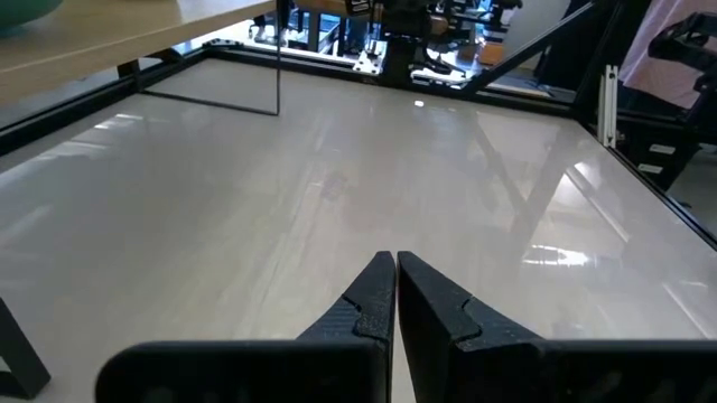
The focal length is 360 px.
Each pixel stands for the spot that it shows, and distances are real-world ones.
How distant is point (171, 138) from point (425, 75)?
49.3 cm

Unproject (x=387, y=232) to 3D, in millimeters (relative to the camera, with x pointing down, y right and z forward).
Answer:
(25, 24, 344)

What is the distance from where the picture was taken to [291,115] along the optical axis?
536mm

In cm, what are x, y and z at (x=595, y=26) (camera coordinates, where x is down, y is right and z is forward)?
(-32.5, 42.4, 65.0)

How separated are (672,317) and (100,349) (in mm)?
430

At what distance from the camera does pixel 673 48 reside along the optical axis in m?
0.80

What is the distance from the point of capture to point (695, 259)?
1.255 ft

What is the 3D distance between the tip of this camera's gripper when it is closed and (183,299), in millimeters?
199

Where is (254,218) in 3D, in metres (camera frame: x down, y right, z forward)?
(0.012, -0.097, 0.331)

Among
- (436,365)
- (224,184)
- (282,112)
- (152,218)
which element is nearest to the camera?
(436,365)

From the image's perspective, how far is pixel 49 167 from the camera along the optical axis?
0.35m

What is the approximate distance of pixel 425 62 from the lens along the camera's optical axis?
704 millimetres

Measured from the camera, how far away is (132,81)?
0.53 m

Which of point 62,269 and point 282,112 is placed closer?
point 62,269

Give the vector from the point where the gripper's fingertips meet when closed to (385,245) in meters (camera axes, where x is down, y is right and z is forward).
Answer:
(0.017, 0.012, 0.219)

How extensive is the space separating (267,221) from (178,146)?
0.17 m

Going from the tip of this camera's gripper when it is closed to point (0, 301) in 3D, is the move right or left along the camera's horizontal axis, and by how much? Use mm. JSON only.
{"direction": "left", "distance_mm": 178}

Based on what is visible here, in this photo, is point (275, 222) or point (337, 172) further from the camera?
point (337, 172)

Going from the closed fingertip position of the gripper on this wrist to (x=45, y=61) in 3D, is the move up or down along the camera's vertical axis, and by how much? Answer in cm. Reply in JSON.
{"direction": "up", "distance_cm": 8.3}

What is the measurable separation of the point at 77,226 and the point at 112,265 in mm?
60

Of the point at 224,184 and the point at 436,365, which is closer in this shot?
the point at 436,365

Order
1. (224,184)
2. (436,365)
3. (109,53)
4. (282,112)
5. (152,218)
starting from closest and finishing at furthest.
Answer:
1. (436,365)
2. (109,53)
3. (152,218)
4. (224,184)
5. (282,112)

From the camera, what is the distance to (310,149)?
460 mm

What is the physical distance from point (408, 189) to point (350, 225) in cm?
10.1

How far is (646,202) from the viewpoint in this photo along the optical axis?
0.47 m

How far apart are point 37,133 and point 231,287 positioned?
1.044ft

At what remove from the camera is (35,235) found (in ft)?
0.91
